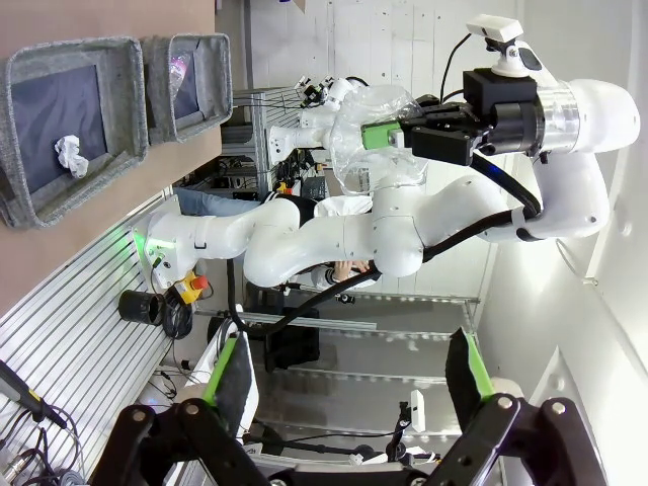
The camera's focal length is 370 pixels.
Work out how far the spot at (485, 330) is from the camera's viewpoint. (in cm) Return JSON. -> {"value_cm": 404.1}
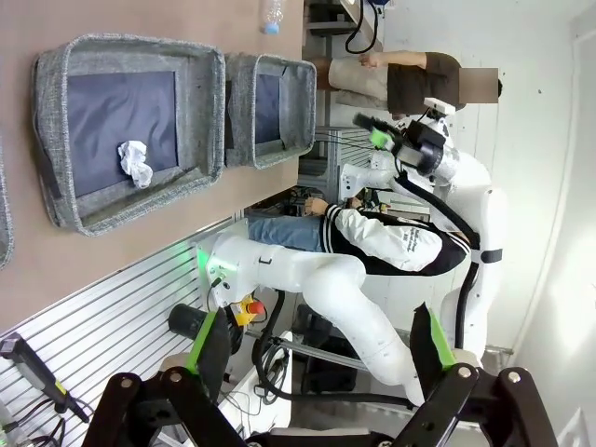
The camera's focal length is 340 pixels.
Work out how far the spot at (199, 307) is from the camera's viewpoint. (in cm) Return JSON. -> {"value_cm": 89.3}
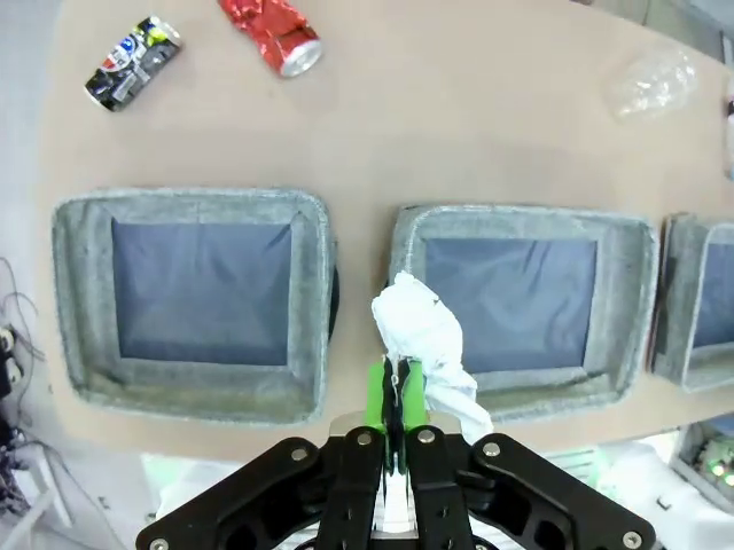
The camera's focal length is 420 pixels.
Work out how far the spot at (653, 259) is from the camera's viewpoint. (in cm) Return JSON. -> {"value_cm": 38.0}
